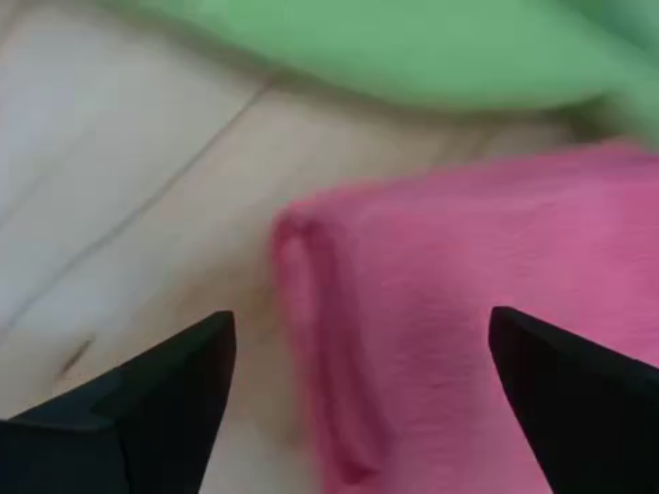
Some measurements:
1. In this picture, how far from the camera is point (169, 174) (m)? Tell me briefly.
Seen from the camera, point (169, 174) lies at a depth of 0.124m.
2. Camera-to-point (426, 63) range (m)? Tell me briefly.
The depth of point (426, 63) is 0.143m.
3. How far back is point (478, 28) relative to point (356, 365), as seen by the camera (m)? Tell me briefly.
Taking point (356, 365) as the reference, point (478, 28) is farther away by 0.035m.
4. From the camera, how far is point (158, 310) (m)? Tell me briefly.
Seen from the camera, point (158, 310) lies at a depth of 0.119m.
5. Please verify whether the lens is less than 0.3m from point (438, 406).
Yes
